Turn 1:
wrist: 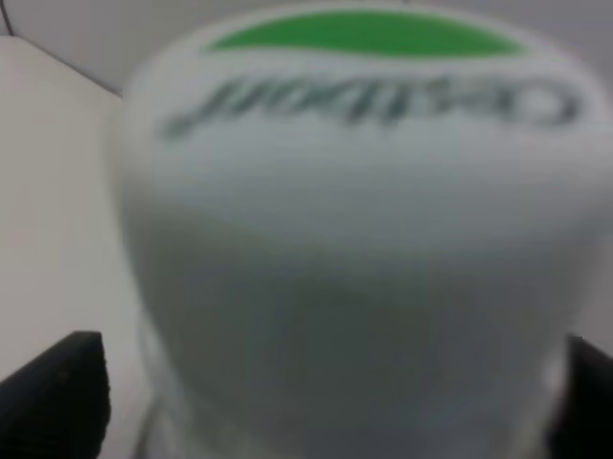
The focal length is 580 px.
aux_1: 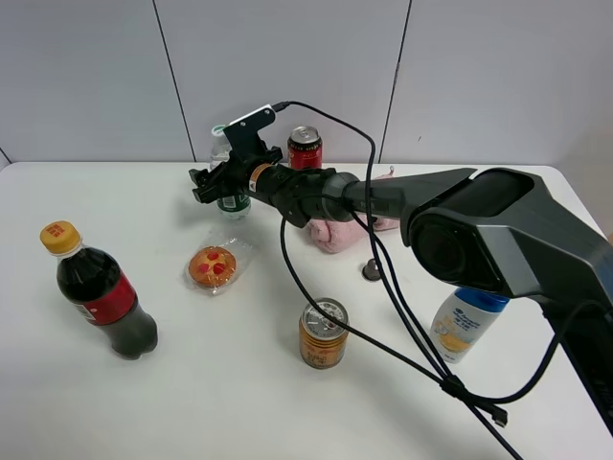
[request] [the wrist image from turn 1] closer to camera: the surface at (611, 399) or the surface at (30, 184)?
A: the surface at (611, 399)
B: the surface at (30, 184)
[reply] A
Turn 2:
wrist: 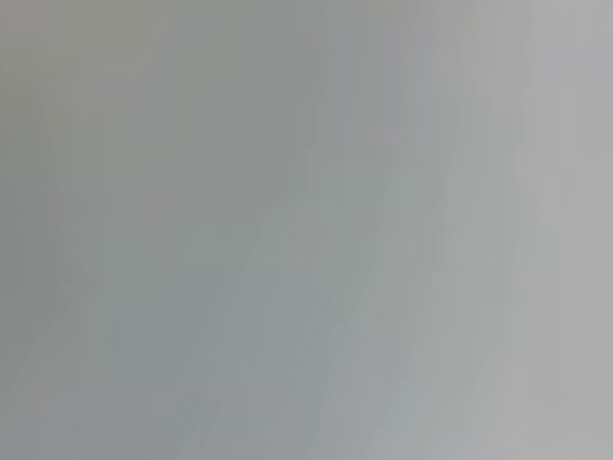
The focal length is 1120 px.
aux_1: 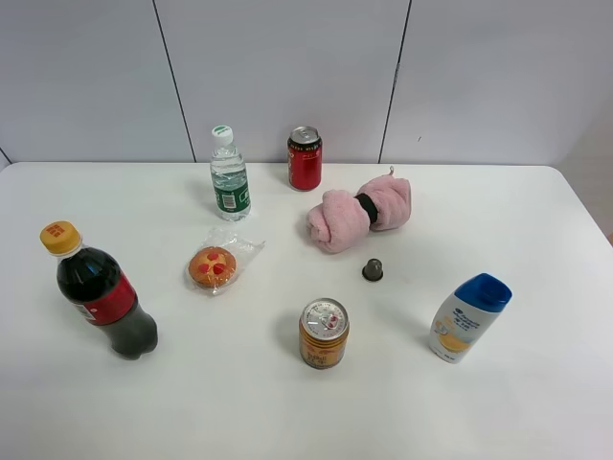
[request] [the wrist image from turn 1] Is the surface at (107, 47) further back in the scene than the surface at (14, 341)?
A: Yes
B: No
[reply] A
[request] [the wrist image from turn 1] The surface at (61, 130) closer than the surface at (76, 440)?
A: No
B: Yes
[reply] A
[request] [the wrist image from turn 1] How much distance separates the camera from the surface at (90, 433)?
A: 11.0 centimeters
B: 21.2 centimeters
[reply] A
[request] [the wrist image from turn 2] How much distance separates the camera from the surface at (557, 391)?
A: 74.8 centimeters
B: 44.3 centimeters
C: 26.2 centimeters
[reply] B
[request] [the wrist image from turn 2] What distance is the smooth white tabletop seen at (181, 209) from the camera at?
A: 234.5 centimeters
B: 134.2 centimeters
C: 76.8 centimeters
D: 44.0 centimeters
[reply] D
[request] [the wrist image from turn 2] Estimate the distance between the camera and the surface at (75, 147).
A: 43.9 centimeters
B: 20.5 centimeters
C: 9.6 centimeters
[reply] A
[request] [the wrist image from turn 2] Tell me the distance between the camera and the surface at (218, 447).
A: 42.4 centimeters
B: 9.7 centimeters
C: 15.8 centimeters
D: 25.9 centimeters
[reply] A
